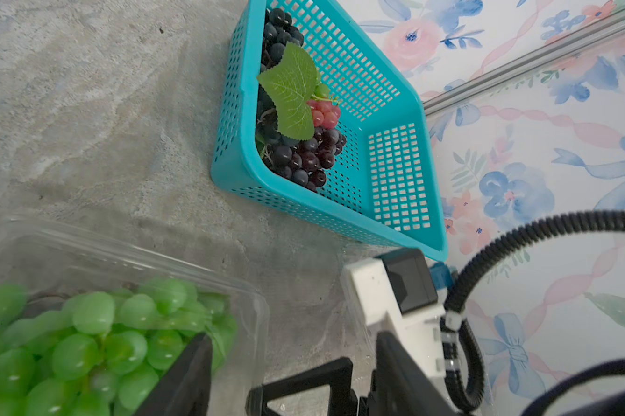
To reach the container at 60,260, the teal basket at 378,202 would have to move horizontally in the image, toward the left.
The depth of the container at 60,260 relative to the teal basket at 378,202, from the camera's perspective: closer.
